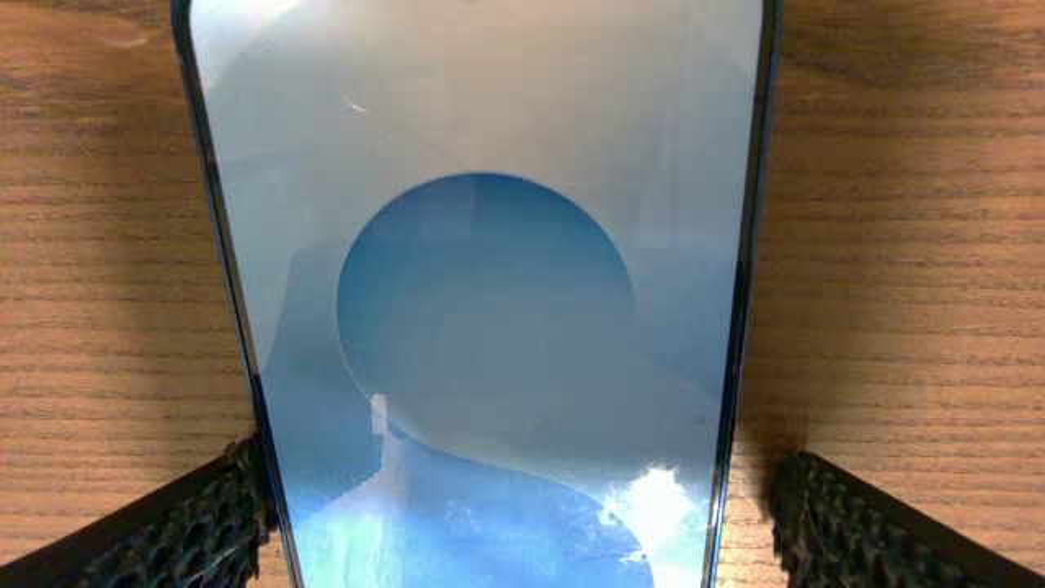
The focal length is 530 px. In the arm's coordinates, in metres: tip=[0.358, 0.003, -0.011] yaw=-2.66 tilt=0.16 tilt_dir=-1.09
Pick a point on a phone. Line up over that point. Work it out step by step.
Phone: pixel (484, 157)
Spot straight below the gripper: (521, 481)
Offset right in the picture: about -0.006 m
Offset up in the picture: about 0.056 m
Picture right, in the arm's axes = (cos(yaw), sin(yaw)) = (cos(-2.66), sin(-2.66)) = (-0.886, -0.463)
Picture up, in the arm's axes = (-sin(yaw), cos(yaw)) = (0.463, -0.886)
Move = offset right * picture right + offset up * picture up = -0.006 * (-0.886, -0.463) + 0.056 * (0.463, -0.886) = (0.031, -0.047) m
New position = tip + move = (0.358, 0.003) + (0.031, -0.047) = (0.389, -0.044) m
Length of the move = sqrt(0.031^2 + (-0.047)^2) = 0.056 m
Lined up before moving (within 0.02 m)? 0.056 >= 0.02, so no
